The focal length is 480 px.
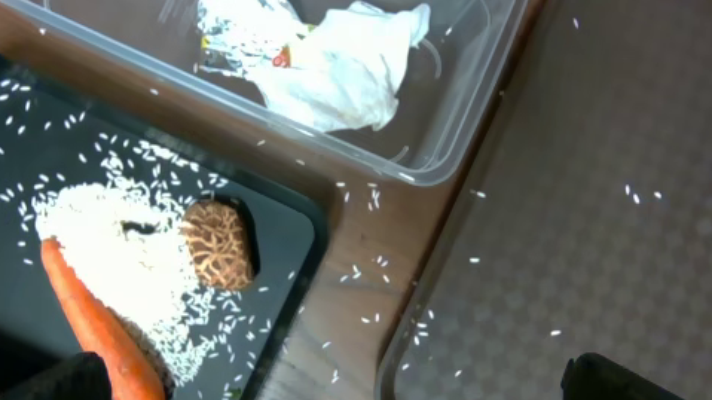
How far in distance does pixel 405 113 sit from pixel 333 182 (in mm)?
69

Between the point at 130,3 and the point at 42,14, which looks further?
the point at 130,3

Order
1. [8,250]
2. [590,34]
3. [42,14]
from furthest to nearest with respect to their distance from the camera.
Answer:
[590,34]
[8,250]
[42,14]

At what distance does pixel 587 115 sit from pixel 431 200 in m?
0.130

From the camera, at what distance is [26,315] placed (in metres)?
0.322

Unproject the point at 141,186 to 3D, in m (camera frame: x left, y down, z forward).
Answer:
(0.149, -0.009, 0.332)

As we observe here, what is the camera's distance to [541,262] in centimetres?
34.5

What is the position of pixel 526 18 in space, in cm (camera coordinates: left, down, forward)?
(-12.5, -13.2, 35.7)

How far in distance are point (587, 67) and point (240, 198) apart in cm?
26.8

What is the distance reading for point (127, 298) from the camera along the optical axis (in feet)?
1.071

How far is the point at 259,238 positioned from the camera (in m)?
0.335

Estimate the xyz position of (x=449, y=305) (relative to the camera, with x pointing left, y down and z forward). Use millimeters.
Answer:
(-66, 74, 340)

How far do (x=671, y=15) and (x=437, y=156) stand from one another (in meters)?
0.237

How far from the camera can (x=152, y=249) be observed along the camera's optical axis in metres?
0.330

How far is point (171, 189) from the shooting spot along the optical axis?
333 mm

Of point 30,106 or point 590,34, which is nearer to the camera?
point 30,106

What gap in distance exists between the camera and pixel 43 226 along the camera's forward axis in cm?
32.6

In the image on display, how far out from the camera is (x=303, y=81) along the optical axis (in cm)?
31.8

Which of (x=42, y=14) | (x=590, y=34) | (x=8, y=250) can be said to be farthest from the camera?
(x=590, y=34)

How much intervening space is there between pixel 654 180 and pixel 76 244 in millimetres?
413

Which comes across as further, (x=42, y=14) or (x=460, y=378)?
(x=460, y=378)

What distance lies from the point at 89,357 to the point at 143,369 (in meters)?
0.252

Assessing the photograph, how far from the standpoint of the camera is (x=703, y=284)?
351 mm
